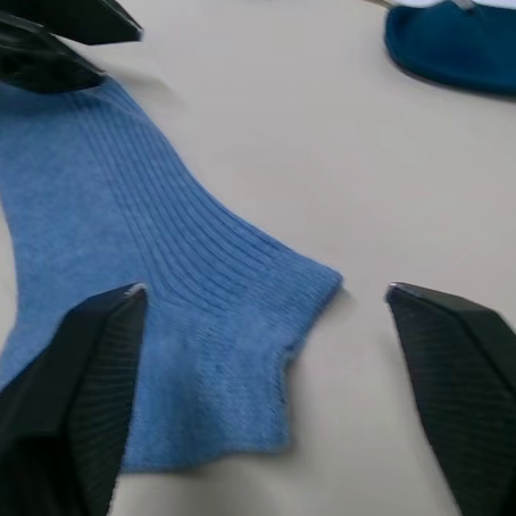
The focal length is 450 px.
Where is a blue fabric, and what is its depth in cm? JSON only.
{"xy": [108, 213], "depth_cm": 17.2}
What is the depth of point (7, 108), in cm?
21.7
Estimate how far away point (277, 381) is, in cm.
11.5
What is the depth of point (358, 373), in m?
0.120
